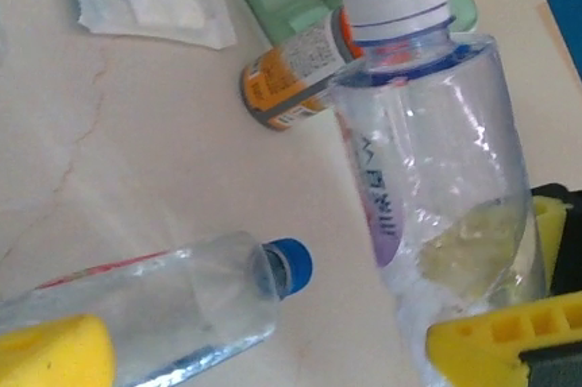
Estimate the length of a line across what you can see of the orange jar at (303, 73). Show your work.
Physical size ≈ 4.6 cm
Endpoints: (285, 43), (323, 106)
Size in pixels = √((323 − 285)² + (106 − 43)²) = 74 px
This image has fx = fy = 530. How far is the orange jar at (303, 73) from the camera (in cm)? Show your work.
Depth = focal length × physical size / size in pixels = 530 × 4.6 / 74 = 32.9 cm
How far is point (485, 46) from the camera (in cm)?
15.2
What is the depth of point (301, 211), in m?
0.360
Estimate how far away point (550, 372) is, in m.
0.151
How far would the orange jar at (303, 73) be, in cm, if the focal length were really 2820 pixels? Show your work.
Depth = focal length × physical size / size in pixels = 2820 × 4.6 / 74 = 175.3 cm
